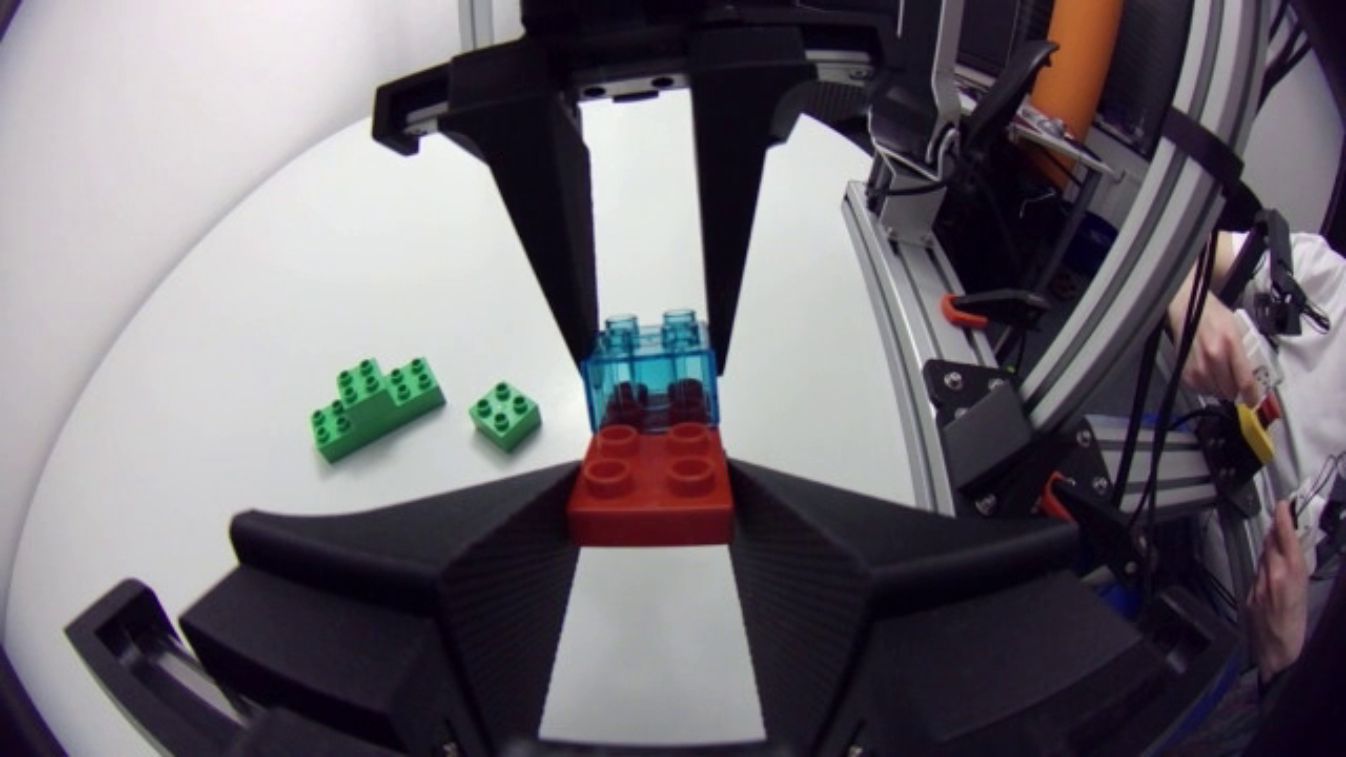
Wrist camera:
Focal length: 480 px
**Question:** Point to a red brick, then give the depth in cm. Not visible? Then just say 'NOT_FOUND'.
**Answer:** (655, 482), 9 centimeters

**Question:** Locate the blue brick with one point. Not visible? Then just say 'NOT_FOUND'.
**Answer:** (648, 375)

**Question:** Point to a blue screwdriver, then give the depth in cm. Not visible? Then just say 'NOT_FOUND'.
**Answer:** NOT_FOUND

